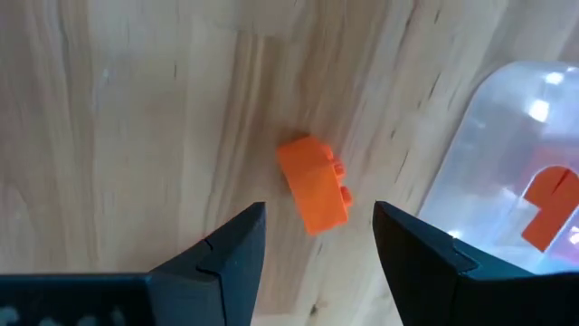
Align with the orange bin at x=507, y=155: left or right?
right
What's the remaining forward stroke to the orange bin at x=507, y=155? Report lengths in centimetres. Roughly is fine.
7
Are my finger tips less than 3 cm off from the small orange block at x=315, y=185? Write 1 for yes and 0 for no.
1
